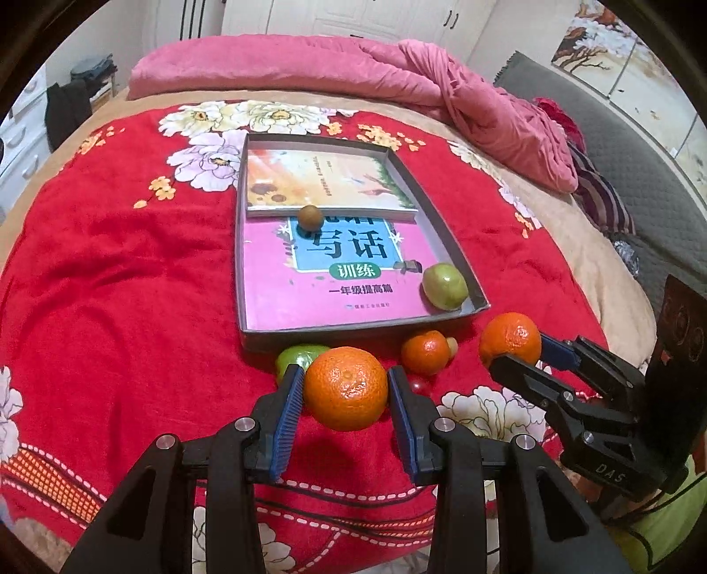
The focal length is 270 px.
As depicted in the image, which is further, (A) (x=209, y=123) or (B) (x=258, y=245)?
(A) (x=209, y=123)

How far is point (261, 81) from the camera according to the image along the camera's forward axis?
1.584ft

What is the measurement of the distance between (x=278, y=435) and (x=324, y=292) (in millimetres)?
169

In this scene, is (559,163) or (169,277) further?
(559,163)

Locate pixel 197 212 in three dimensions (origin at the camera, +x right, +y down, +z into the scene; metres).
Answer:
(-0.153, -0.091, 0.236)

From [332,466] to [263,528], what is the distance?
2.80 inches

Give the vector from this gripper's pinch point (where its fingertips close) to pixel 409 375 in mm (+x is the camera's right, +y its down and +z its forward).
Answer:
(50, 25, 83)

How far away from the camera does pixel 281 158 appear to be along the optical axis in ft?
1.049

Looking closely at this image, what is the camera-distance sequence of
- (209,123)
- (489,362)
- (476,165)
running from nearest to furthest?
(489,362) → (209,123) → (476,165)

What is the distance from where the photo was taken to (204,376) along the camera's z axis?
0.171 m

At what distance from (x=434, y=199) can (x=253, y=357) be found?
1.072ft

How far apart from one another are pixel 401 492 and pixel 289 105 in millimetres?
614

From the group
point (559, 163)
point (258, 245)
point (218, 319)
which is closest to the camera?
point (218, 319)

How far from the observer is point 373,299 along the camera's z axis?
0.246 metres

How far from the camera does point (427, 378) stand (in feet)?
0.693

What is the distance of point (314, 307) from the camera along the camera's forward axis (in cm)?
22.6

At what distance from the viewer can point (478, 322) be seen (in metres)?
0.270

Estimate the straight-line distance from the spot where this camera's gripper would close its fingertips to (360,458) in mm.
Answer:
93

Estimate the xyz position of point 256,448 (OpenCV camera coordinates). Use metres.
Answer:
(-0.028, 0.044, 0.071)

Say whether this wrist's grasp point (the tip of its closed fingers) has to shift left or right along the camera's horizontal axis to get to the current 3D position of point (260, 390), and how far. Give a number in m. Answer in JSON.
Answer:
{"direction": "left", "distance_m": 0.063}

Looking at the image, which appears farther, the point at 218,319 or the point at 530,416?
the point at 530,416

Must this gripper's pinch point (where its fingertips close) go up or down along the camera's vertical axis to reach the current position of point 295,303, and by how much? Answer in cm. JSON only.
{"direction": "up", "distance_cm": 3.4}

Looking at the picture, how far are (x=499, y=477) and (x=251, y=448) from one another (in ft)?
0.255

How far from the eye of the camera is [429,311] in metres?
0.256

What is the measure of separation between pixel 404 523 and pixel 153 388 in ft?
0.717

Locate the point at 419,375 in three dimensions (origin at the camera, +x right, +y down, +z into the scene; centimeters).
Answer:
(5.8, 5.9, 21.0)

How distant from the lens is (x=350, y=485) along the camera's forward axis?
164 millimetres
